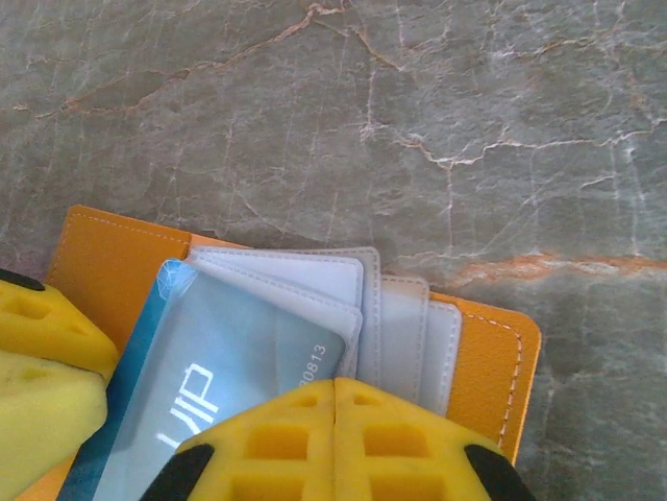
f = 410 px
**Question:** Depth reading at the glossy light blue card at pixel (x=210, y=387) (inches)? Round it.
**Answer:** 4 in

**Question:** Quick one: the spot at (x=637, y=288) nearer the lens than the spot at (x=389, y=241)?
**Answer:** Yes

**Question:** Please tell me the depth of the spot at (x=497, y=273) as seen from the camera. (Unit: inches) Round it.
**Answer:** 4 in

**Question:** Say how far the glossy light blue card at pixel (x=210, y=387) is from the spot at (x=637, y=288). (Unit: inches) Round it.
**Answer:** 4 in

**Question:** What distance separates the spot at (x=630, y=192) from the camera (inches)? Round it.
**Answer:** 3 in

